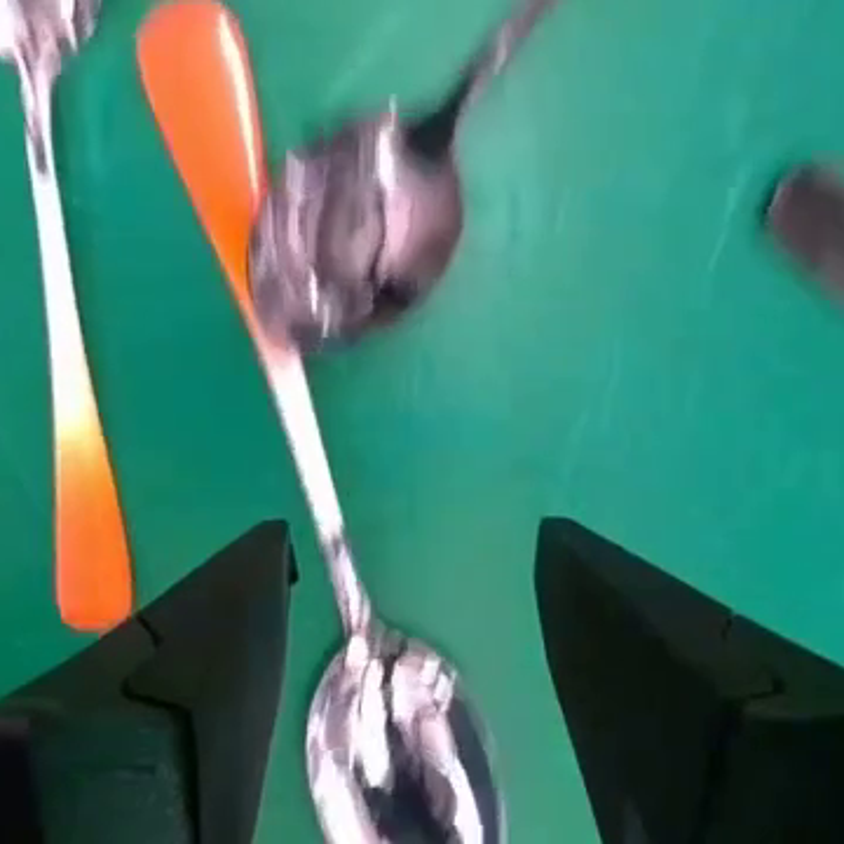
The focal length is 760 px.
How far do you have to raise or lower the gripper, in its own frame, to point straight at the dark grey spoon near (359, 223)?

It's 4 centimeters up.

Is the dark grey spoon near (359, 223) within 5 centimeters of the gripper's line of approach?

yes

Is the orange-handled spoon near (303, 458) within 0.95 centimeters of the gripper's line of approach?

no

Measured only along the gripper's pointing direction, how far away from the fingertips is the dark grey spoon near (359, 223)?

About 6 centimeters along the axis.

